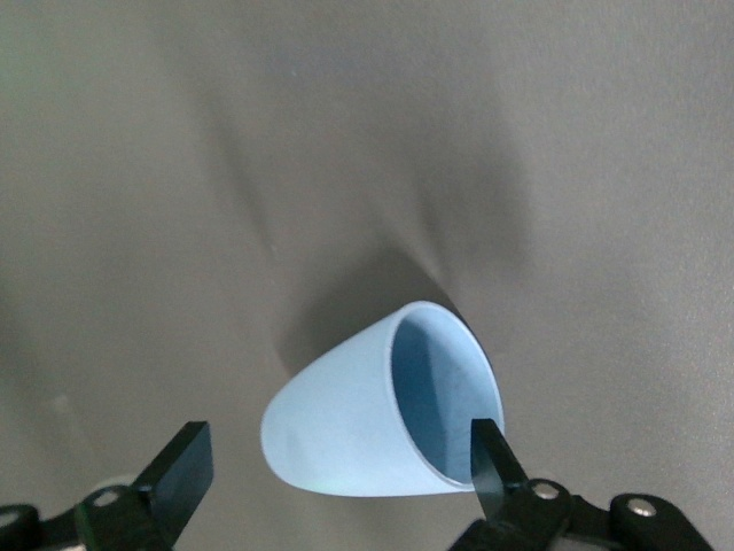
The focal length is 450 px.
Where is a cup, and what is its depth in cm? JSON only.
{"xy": [373, 421], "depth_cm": 16.2}
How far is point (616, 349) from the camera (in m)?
0.191
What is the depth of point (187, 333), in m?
0.302
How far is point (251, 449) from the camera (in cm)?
31.2
